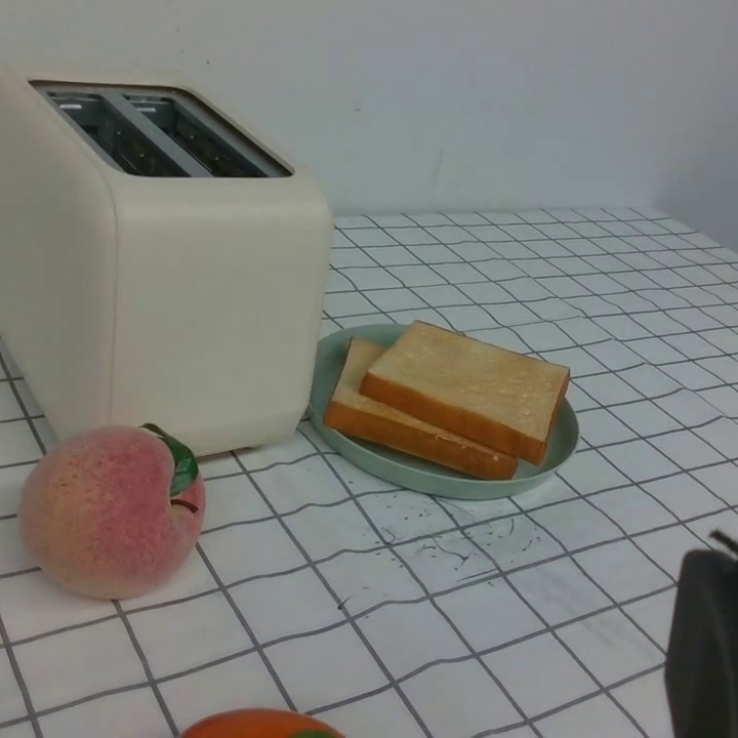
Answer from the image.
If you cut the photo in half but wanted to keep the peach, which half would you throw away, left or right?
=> right
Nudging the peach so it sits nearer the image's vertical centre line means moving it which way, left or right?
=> right
